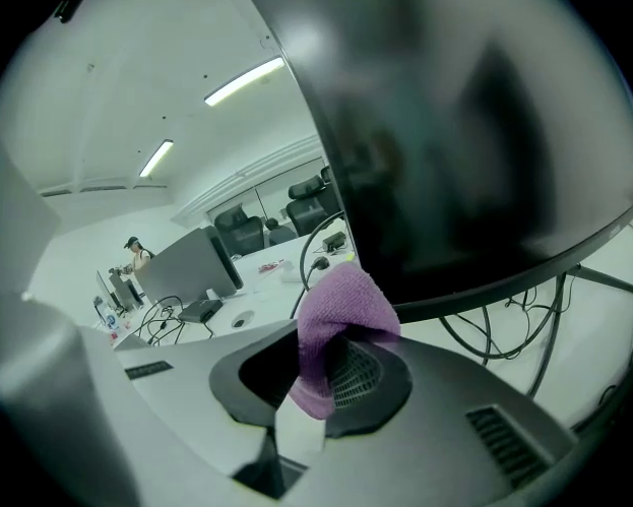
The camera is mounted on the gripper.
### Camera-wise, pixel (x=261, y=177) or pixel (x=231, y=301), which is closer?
pixel (x=231, y=301)

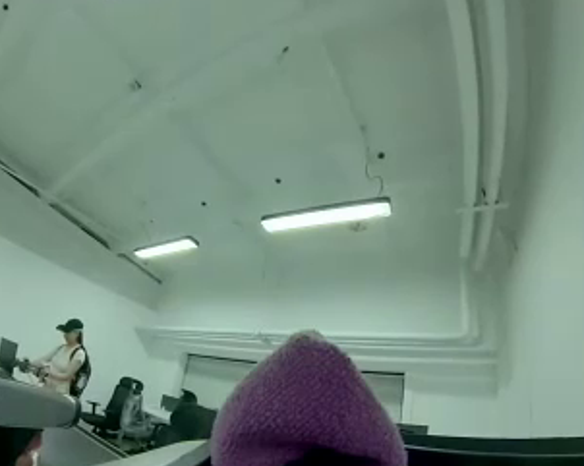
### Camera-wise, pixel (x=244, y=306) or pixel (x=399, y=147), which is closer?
pixel (x=399, y=147)

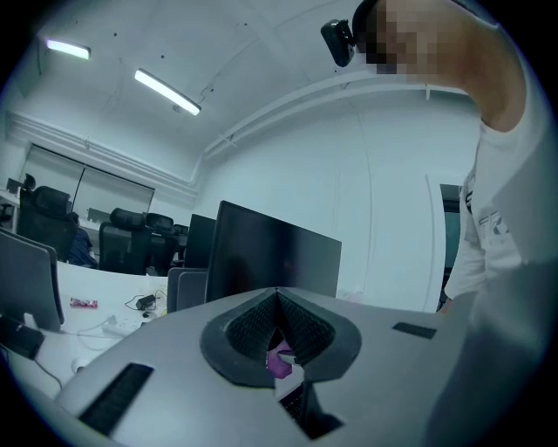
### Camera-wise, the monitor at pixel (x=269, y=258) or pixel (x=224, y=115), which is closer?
monitor at pixel (x=269, y=258)

